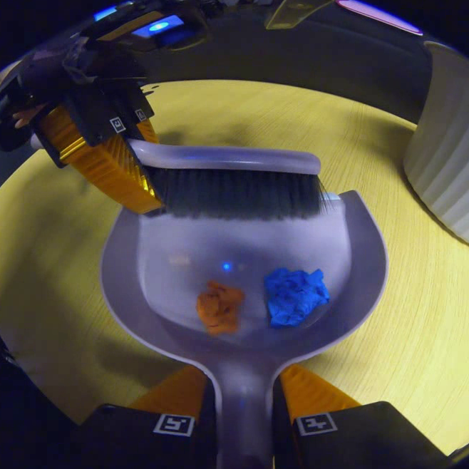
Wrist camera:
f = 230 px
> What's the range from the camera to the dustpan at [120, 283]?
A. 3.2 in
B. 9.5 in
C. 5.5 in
C. 5.5 in
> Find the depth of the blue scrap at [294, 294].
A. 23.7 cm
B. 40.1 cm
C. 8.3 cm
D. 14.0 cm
D. 14.0 cm
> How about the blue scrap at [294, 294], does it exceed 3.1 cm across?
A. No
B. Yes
B. Yes
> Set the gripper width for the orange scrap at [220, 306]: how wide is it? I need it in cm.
2.8 cm
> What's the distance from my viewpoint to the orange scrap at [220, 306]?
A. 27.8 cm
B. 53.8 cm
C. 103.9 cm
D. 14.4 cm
D. 14.4 cm
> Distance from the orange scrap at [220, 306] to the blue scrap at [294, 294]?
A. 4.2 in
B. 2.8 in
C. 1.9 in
C. 1.9 in
